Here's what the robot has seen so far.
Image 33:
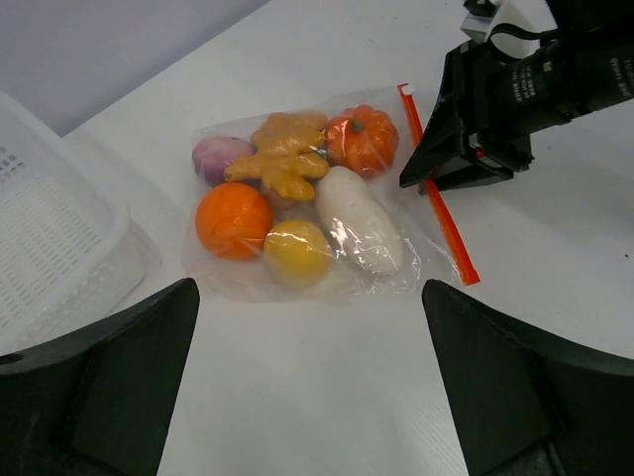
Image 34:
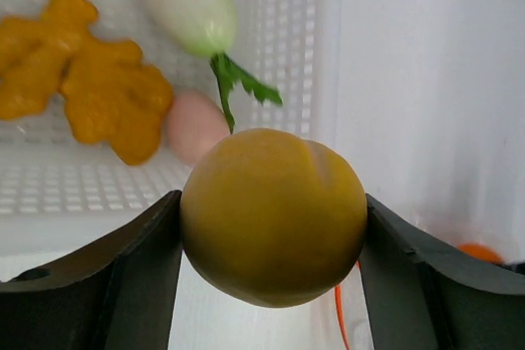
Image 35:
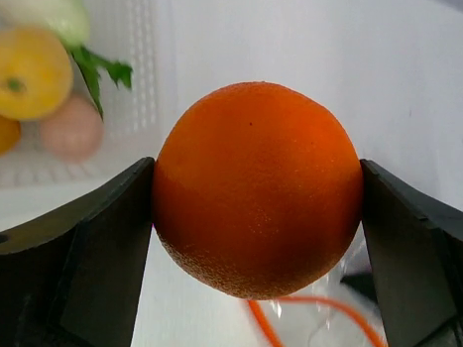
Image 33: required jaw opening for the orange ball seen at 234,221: 7.0 cm
